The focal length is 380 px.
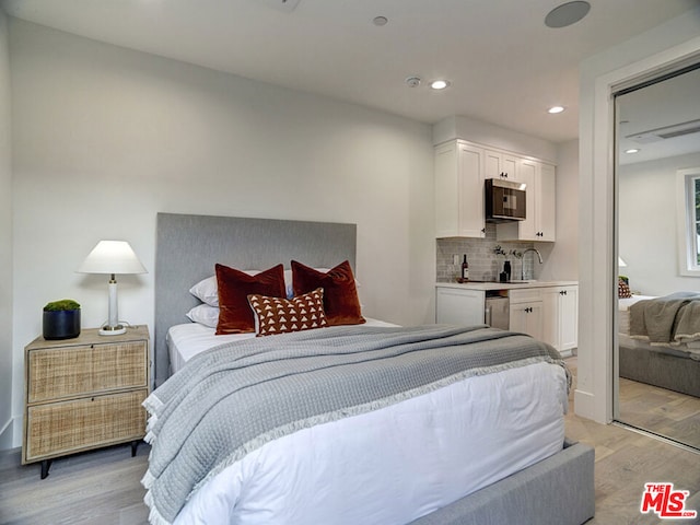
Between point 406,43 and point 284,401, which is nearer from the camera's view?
point 284,401

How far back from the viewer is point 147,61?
108 inches

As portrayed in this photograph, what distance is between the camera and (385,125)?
3840 mm

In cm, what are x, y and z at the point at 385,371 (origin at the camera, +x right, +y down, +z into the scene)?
(13, 39, 137)

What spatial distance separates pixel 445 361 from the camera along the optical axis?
152 cm

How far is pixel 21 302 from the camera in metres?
2.37

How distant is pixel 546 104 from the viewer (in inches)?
142

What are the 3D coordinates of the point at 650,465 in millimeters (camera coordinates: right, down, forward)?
(1725, 1166, 2184)

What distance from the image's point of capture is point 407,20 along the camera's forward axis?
236cm

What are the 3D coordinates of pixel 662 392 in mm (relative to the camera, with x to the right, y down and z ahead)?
(2503, 1039, 3047)

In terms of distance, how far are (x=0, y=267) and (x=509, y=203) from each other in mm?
4337

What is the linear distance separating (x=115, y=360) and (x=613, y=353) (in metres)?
3.33

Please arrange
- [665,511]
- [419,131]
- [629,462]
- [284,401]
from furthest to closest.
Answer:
[419,131] → [629,462] → [665,511] → [284,401]

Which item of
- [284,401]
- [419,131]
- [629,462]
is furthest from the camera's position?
[419,131]

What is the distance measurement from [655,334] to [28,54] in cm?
473

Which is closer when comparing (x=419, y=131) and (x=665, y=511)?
(x=665, y=511)

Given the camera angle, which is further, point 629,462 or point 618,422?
point 618,422

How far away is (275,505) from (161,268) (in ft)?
7.06

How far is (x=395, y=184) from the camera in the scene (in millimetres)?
3918

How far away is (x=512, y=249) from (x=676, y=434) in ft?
8.93

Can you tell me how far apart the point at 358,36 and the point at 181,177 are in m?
1.62

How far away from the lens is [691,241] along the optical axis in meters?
2.61

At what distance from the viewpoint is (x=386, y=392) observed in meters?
1.32
